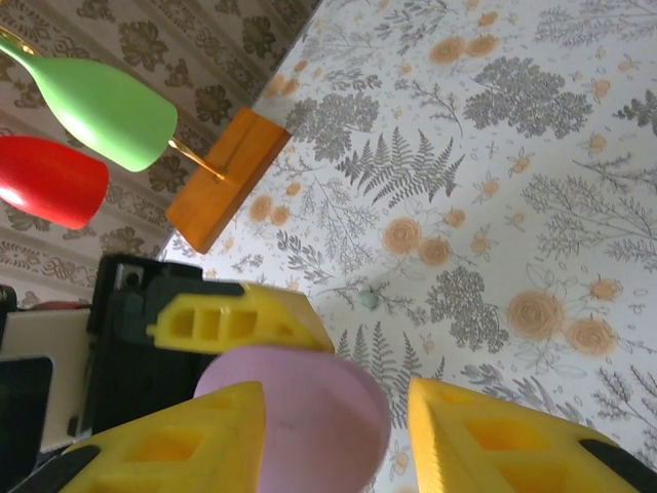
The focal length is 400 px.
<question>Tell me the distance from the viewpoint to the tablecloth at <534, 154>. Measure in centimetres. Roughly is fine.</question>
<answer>38</answer>
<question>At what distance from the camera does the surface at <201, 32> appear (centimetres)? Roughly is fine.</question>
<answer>62</answer>
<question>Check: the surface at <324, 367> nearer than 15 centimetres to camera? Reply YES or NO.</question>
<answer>YES</answer>
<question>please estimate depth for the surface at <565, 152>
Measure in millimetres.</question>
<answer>364</answer>
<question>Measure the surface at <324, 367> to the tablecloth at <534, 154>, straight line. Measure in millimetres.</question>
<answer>350</answer>
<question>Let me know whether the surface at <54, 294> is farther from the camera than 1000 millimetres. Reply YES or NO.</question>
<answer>NO</answer>
